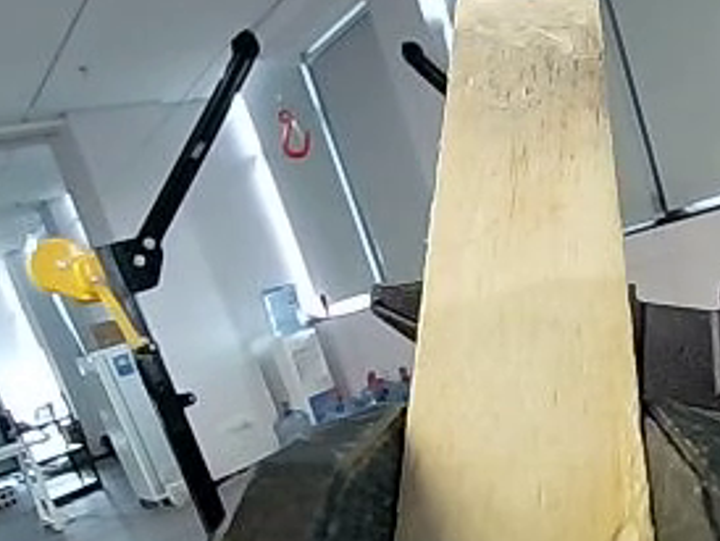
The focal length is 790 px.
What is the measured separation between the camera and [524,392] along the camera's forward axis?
0.092 meters

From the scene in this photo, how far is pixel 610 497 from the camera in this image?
8.0 centimetres

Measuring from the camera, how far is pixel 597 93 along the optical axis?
125mm

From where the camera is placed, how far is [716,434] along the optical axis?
0.240ft

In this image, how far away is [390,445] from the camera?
3.34 inches

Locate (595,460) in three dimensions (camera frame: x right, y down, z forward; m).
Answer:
(0.025, 0.021, 0.083)

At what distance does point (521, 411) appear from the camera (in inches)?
3.54

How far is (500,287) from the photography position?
0.341 feet

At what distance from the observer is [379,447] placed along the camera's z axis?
0.265ft

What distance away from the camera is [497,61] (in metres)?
0.135

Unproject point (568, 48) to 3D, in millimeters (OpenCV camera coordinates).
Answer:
(35, -38, 135)
